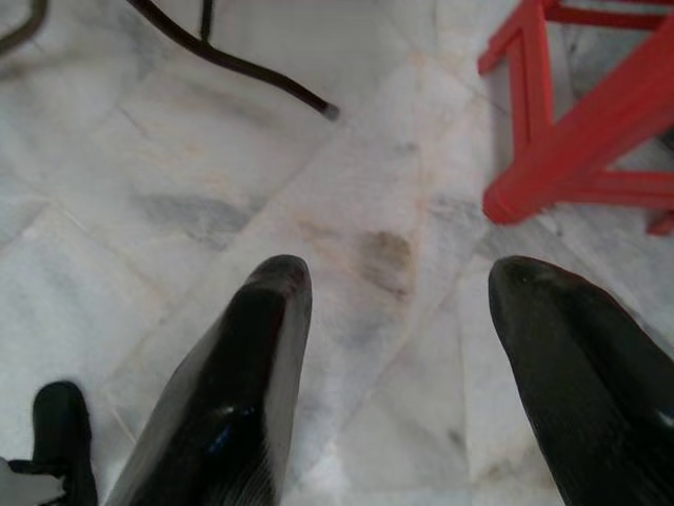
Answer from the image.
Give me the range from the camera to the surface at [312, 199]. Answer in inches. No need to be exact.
29 inches

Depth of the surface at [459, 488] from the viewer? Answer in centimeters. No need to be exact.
65 centimeters

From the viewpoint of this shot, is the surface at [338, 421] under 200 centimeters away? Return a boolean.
true

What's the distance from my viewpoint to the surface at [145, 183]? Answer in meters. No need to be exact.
0.72 meters

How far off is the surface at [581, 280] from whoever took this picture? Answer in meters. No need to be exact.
0.08 meters

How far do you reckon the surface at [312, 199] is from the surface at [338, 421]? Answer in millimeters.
358 millimeters

